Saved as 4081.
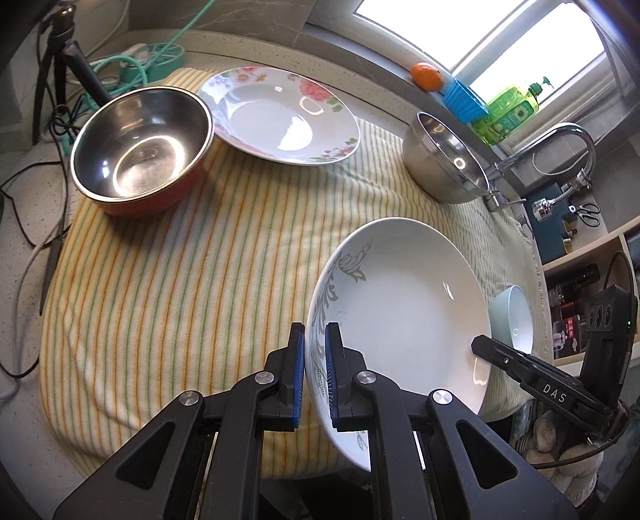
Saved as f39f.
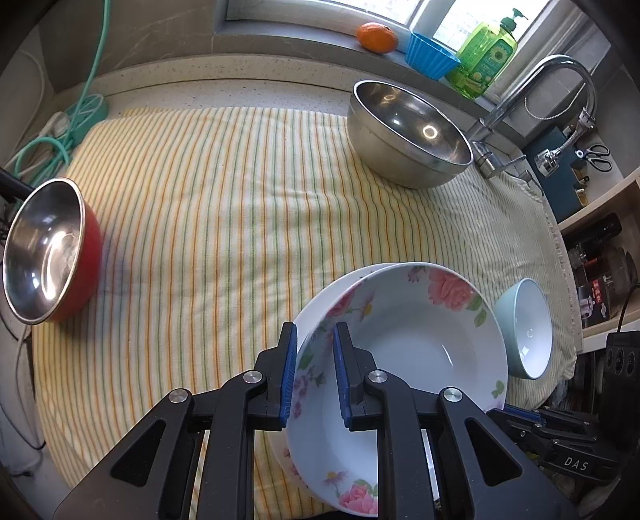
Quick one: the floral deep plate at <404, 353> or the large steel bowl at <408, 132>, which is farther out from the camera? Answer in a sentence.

The farther one is the large steel bowl.

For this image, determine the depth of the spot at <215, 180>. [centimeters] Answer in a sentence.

The camera is 20 centimeters from the spot at <215, 180>.

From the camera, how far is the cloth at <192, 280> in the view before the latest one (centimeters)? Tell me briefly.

About 16 centimeters.

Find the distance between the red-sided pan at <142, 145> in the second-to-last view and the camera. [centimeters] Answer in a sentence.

The depth is 15 centimeters.

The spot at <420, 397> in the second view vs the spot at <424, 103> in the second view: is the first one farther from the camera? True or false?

false

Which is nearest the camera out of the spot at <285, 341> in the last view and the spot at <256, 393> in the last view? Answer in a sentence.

The closer one is the spot at <256, 393> in the last view.

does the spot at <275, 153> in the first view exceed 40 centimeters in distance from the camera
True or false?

false

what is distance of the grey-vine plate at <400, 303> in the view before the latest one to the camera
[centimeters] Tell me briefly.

Around 18 centimeters.

